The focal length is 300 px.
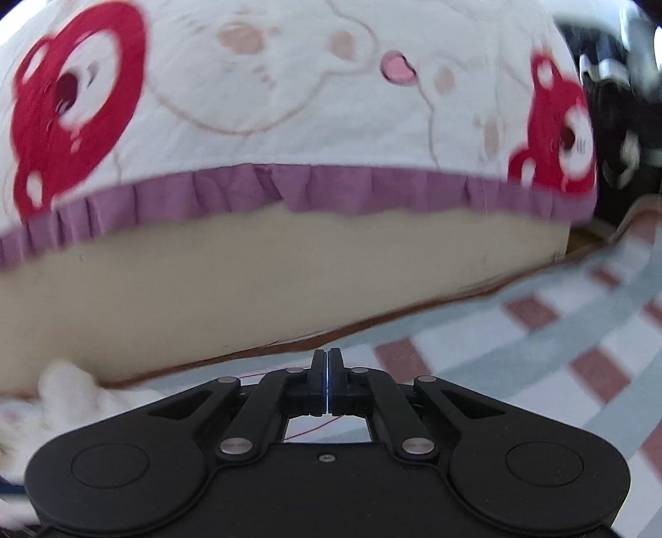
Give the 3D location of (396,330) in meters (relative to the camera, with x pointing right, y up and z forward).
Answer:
(0.083, -0.050, 0.355)

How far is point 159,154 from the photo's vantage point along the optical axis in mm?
271

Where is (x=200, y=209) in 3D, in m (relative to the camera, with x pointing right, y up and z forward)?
(-0.137, 0.085, 0.307)

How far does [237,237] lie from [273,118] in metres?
0.14

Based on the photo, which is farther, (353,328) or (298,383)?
(353,328)

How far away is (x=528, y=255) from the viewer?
42.4 centimetres

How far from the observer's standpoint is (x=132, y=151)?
26.0 centimetres

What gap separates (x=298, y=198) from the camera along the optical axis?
332 millimetres

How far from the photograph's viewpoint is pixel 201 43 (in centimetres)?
21.3

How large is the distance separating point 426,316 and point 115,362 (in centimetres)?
44.1

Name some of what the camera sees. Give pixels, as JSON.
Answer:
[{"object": "thin red thread", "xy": [314, 428]}]

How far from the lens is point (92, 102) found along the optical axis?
21.9 cm

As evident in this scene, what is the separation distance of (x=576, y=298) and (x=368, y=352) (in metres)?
0.30

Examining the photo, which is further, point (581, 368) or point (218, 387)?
point (581, 368)

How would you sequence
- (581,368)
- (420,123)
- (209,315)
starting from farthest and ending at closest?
(209,315) → (420,123) → (581,368)

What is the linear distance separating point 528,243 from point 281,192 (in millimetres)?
404

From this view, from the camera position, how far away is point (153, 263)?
32.5 centimetres

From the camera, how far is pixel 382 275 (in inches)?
15.93
